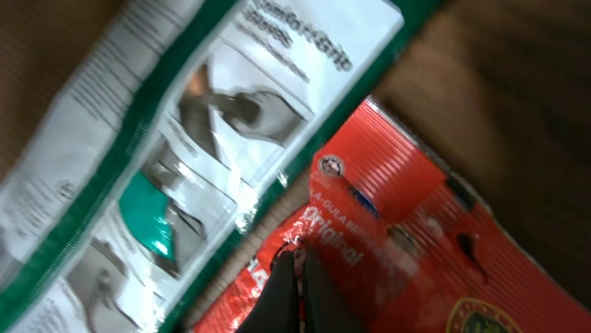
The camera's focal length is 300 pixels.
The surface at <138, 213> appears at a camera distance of 12.6 cm.
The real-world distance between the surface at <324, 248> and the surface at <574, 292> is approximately 8.5 cm.
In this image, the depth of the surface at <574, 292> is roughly 9.9 cm.
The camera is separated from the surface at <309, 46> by 11.4 cm.
